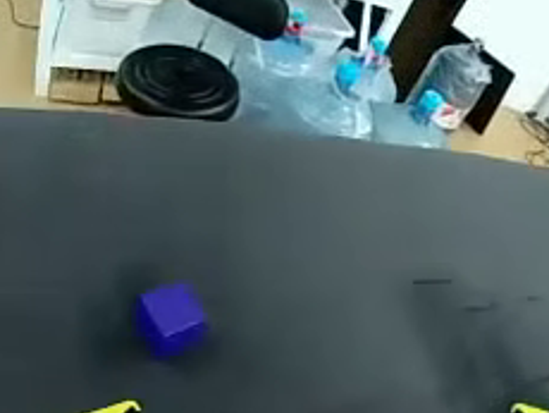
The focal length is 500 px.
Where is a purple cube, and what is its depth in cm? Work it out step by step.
Location: (173, 323)
Edge pixels: (159, 290), (183, 350)
Size in the image = √((183 - 159)² + (350 - 290)²) = 65 px
Actual size ≈ 3.8 cm
Distance from the camera = focal length × actual size / size in the image = 500 × 3.8 / 65 = 29.2 cm
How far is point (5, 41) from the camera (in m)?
1.534
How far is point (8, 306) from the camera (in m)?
0.260
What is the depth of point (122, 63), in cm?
110.4
